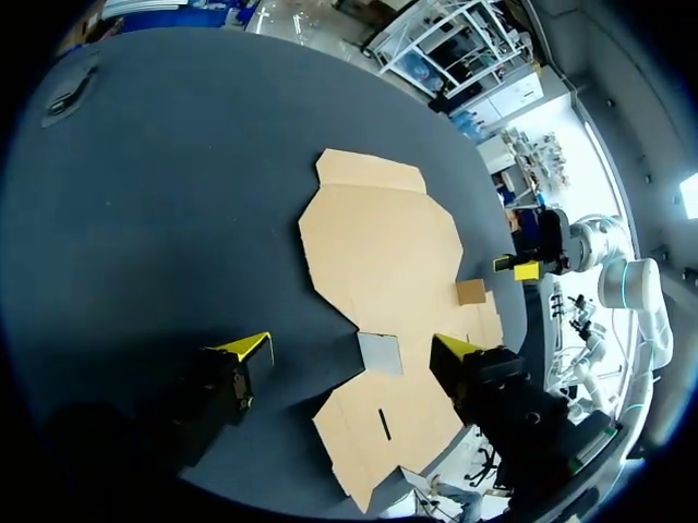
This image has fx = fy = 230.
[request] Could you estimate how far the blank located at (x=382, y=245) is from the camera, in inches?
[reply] Roughly 9.3 in
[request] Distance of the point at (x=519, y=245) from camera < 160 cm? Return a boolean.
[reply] False
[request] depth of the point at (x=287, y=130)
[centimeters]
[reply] Roughly 20.5 cm
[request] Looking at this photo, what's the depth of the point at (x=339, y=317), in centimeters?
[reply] Roughly 18.8 cm
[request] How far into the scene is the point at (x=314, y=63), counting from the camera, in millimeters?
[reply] Roughly 265 mm
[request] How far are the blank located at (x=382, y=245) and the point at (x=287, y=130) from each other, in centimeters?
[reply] Roughly 15.6 cm
